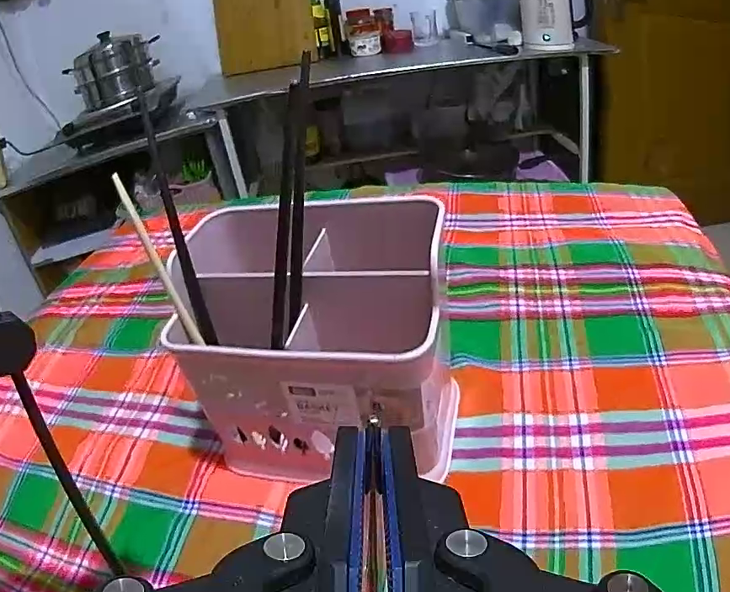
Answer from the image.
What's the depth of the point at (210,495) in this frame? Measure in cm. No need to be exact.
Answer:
Maybe 30 cm.
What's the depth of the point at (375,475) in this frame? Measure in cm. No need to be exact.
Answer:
Maybe 11 cm.
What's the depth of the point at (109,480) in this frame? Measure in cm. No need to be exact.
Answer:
Maybe 32 cm.
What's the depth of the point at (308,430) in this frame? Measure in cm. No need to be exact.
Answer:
Maybe 28 cm.
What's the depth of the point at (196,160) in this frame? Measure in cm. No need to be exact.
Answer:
Maybe 134 cm.
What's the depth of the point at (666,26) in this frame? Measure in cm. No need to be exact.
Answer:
Maybe 127 cm.
